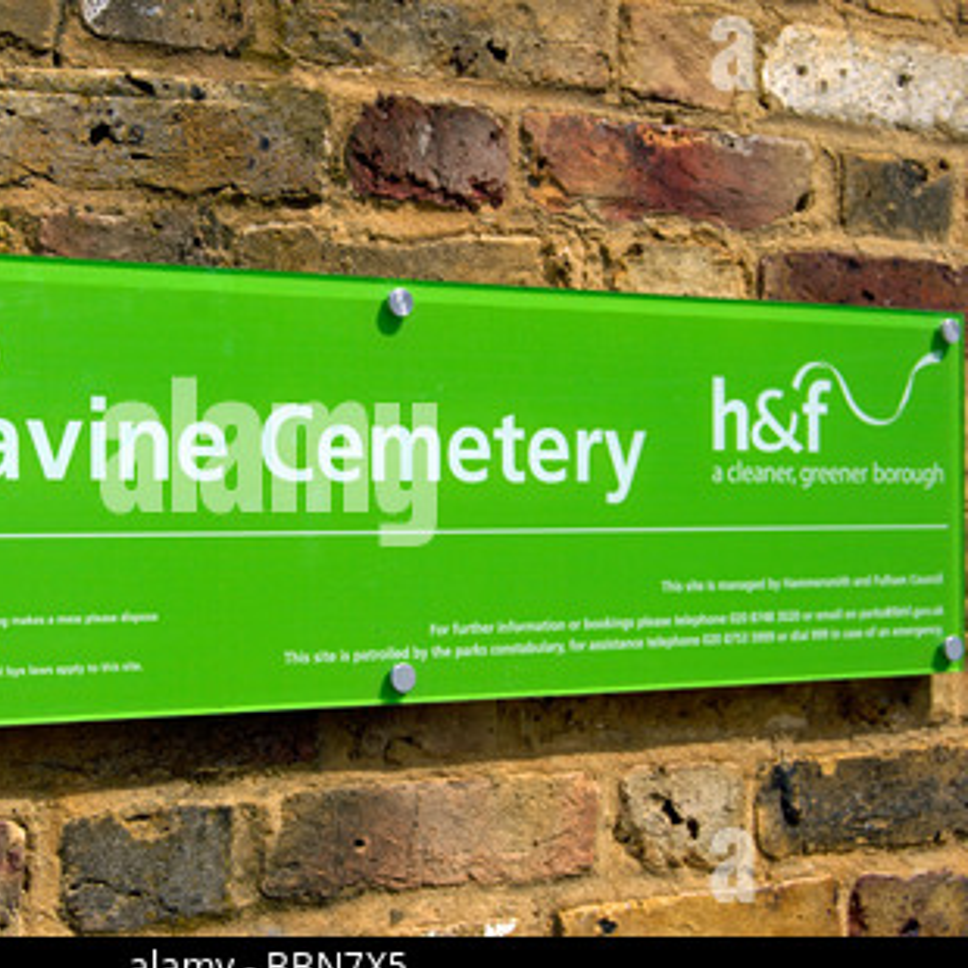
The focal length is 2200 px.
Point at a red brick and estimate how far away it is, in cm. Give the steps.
Pixel: (432, 835)
Edge pixels: (270, 850), (594, 819)
Span in pixels = √((594 - 270)² + (850 - 819)²) = 325 px
Real span ≈ 18.2 cm
Distance from the camera = focal length · real span / span in pixels = 2200 · 18.2 / 325 = 123.2 cm
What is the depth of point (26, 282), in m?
1.132
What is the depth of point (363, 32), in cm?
122.7
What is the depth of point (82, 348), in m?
1.138
